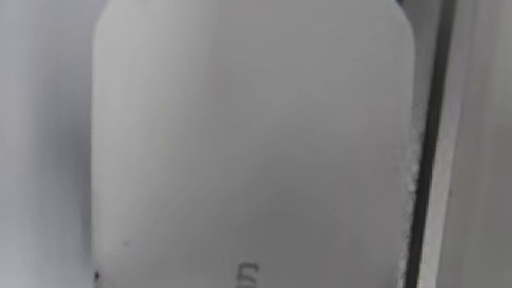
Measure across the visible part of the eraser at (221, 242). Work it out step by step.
Physical span ~ 6.3 cm
Edges: (93, 242), (402, 242)
Span in pixels = 402 - 93 = 309 px
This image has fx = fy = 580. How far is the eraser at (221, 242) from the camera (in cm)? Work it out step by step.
Depth = focal length * physical span / span in pixels = 580 * 6.3 / 309 = 11.8 cm
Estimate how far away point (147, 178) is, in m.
0.119
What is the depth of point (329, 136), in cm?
11.4
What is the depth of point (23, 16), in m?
0.139
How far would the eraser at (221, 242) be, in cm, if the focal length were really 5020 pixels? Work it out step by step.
Depth = focal length * physical span / span in pixels = 5020 * 6.3 / 309 = 102.3 cm
